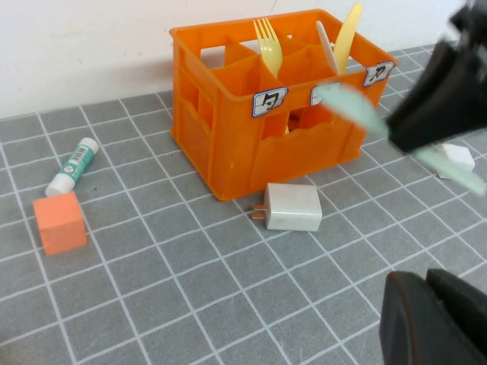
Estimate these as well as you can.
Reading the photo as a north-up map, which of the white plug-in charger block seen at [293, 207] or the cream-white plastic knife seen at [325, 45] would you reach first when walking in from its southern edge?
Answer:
the white plug-in charger block
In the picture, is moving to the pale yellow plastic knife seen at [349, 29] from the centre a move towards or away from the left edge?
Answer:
away from
